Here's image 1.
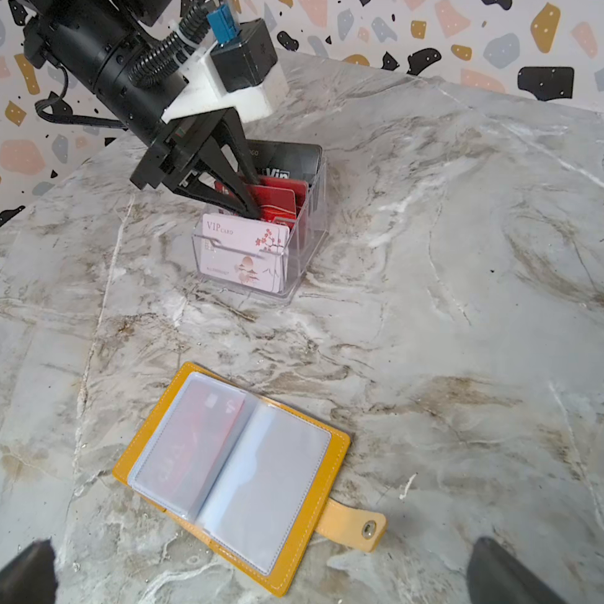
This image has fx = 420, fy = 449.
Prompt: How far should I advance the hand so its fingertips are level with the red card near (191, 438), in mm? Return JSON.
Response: {"value_mm": 185}

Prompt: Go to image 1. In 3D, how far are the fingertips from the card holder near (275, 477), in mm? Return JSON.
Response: {"value_mm": 199}

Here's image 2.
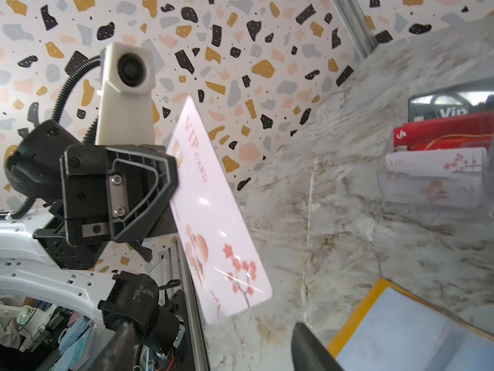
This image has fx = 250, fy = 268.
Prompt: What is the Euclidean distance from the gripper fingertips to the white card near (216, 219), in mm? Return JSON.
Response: {"value_mm": 41}

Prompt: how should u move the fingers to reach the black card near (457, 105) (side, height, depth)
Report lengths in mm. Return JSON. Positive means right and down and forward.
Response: {"right_mm": 280, "down_mm": -42, "forward_mm": 230}

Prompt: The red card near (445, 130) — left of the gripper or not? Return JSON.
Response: {"value": false}

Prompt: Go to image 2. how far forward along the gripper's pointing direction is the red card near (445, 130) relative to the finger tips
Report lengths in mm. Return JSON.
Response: {"value_mm": 214}

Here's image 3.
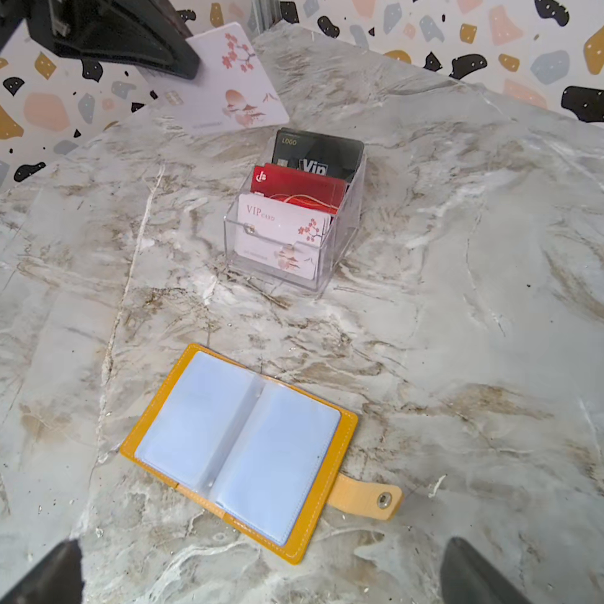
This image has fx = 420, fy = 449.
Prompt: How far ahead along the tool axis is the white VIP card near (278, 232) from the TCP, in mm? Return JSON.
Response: {"value_mm": 317}

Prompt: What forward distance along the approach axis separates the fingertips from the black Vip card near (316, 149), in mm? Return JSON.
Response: {"value_mm": 355}

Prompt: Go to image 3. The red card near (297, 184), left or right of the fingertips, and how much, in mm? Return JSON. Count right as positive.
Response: {"right_mm": 37}

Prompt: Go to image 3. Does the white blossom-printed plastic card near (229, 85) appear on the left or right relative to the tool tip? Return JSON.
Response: {"value": "left"}

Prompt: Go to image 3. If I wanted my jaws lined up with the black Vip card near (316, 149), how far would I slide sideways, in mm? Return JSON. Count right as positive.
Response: {"right_mm": 55}

